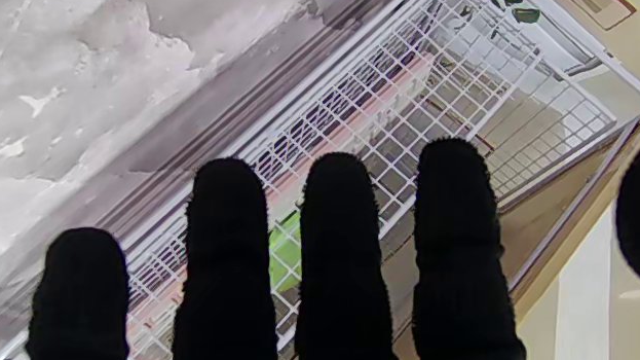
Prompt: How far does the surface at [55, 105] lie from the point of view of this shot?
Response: 20.0cm

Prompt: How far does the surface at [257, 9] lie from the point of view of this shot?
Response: 26.1cm

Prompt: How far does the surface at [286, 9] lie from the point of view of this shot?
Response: 28.5cm

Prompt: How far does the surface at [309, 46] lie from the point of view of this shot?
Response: 35.7cm

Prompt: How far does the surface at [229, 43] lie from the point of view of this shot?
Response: 26.5cm

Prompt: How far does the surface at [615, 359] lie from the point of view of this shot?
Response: 55.2cm

